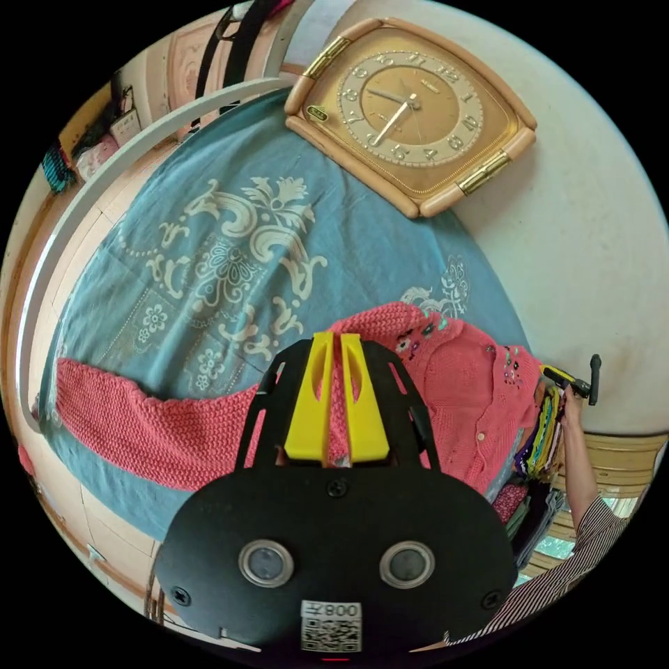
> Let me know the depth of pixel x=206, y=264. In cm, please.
In this image, the depth of pixel x=206, y=264 is roughly 22 centimetres.
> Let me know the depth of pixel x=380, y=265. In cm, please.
In this image, the depth of pixel x=380, y=265 is roughly 33 centimetres.
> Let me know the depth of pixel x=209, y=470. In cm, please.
In this image, the depth of pixel x=209, y=470 is roughly 20 centimetres.
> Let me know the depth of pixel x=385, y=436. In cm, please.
In this image, the depth of pixel x=385, y=436 is roughly 7 centimetres.
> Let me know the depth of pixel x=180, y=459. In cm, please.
In this image, the depth of pixel x=180, y=459 is roughly 18 centimetres.
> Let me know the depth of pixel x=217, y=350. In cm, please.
In this image, the depth of pixel x=217, y=350 is roughly 23 centimetres.
